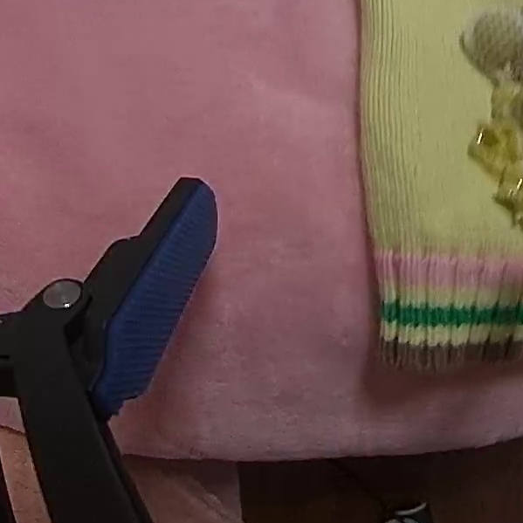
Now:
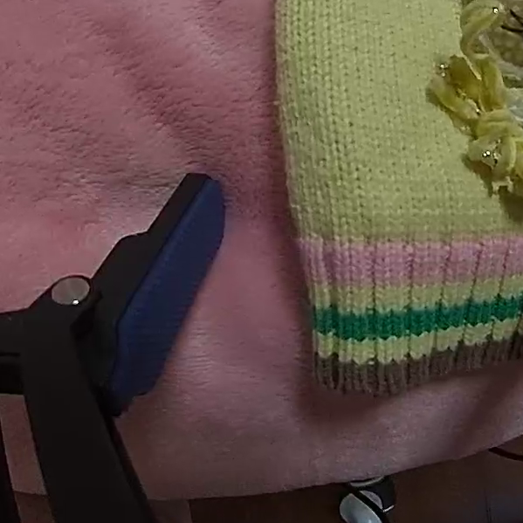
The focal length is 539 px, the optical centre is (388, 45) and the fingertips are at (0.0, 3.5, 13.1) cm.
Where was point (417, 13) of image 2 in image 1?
[461, 94]
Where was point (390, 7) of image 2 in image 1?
[442, 89]
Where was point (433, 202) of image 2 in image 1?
[472, 226]
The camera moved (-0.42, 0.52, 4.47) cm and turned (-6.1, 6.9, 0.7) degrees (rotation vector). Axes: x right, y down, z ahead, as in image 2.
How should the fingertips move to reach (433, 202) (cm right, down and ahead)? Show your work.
Same point in image 1: (472, 226)
Lens distortion: too large to triangulate
Depth ≈ 9.6 cm
Right of the camera = (x - centre x) * depth / focal length = (433 - 388) * 9.6 / 539 = 0.8 cm
Down from the camera = (y - centre y) * depth / focal length = (202 - 45) * 9.6 / 539 = 2.8 cm
Offset = (right, down, depth) - fingertips = (0.8, 2.8, 9.6) - (0.0, 3.5, 13.1) = (0.8, -0.7, -3.5) cm
If I closed now, would that point be between the fingertips? maybe
